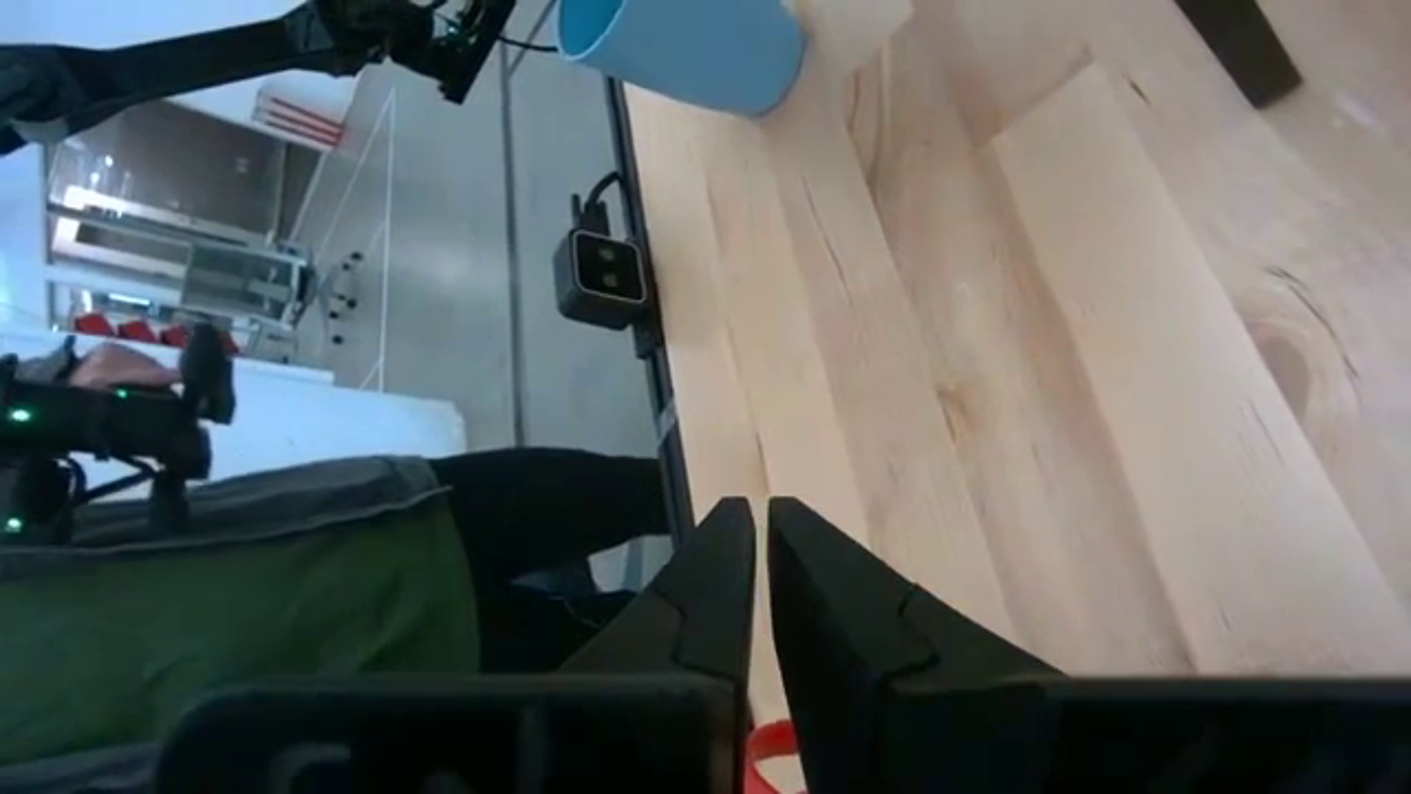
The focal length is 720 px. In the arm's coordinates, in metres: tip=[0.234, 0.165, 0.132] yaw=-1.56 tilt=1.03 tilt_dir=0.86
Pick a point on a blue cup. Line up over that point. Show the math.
Blue cup: at (708, 51)
Where the gripper would land: (1162, 548)
Error right in the image ≈ -0.131 m
Error up in the image ≈ 0.220 m
Image right, in the arm's axes = (cos(yaw), sin(yaw)) = (cos(-1.56), sin(-1.56)) = (0.011, -1.000)
Image up, in the arm's axes = (-sin(yaw), cos(yaw)) = (1.000, 0.011)
Move = error right × image right + error up × image up = -0.131 × (0.011, -1.000) + 0.220 × (1.000, 0.011) = (0.219, 0.133) m
Goal = tip + move = (0.234, 0.165) + (0.219, 0.133) = (0.453, 0.298) m
Distance to move = √(0.219² + 0.133²) = 0.256 m
Lined up before the move (within 0.02 m)? 0.256 ≥ 0.02, so no
